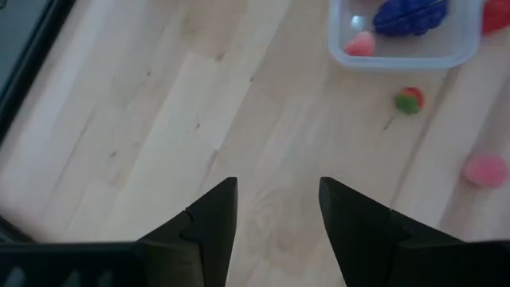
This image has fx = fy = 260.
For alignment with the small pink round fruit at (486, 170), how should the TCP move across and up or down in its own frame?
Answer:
7.6 inches right, 1.7 inches down
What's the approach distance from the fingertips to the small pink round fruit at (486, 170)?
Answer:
4.3 inches
